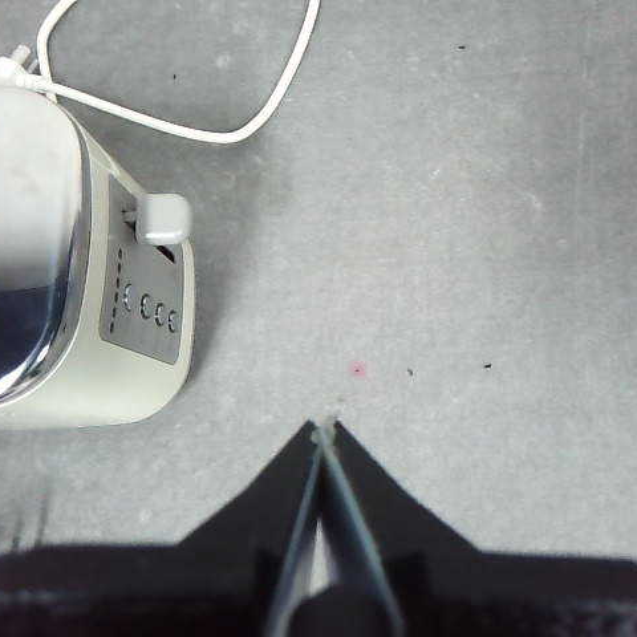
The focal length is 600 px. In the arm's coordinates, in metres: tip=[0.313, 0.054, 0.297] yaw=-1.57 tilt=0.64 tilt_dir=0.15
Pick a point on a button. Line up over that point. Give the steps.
Button: at (162, 219)
Where the gripper would land: (375, 463)
Gap right in the picture ≈ -0.103 m
Gap up in the picture ≈ 0.117 m
Picture right, in the arm's axes = (cos(yaw), sin(yaw)) = (cos(-1.57), sin(-1.57)) = (0.001, -1.000)
Picture up, in the arm's axes = (-sin(yaw), cos(yaw)) = (1.000, 0.001)
Move = gap right × picture right + gap up × picture up = -0.103 × (0.001, -1.000) + 0.117 × (1.000, 0.001) = (0.117, 0.103) m
Target = tip + move = (0.313, 0.054) + (0.117, 0.103) = (0.430, 0.157) m
Length of the move = √(0.117² + 0.103²) = 0.156 m
Already lined up (within 0.02 m)? 0.156 ≥ 0.02, so no
